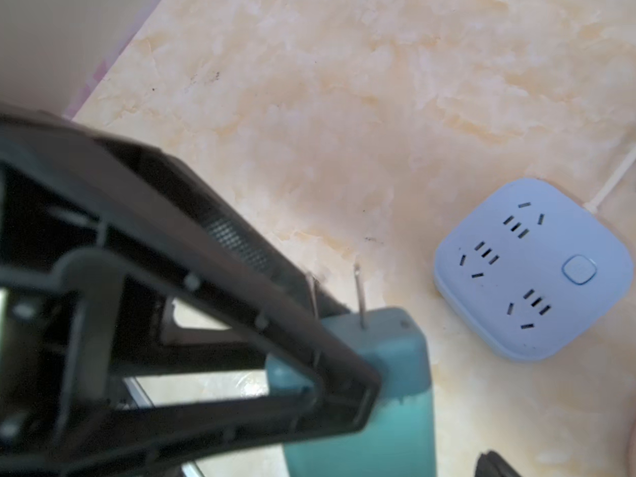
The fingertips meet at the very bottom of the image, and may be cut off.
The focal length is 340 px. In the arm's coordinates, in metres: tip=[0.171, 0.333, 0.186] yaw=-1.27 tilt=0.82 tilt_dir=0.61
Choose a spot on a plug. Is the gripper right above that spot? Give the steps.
Plug: at (369, 449)
Going straight down, the gripper lands at: (322, 476)
Offset right in the picture ≈ 0.014 m
Offset up in the picture ≈ 0.008 m
Picture right, in the arm's axes = (cos(yaw), sin(yaw)) = (cos(-1.27), sin(-1.27)) = (0.296, -0.955)
Picture up, in the arm's axes = (-sin(yaw), cos(yaw)) = (0.955, 0.296)
Move = offset right × picture right + offset up × picture up = 0.014 × (0.296, -0.955) + 0.008 × (0.955, 0.296) = (0.012, -0.011) m
New position = tip + move = (0.171, 0.333) + (0.012, -0.011) = (0.183, 0.322) m
Length of the move = √(0.012² + (-0.011)²) = 0.016 m
Lined up (within 0.02 m)? 0.016 < 0.02, so yes
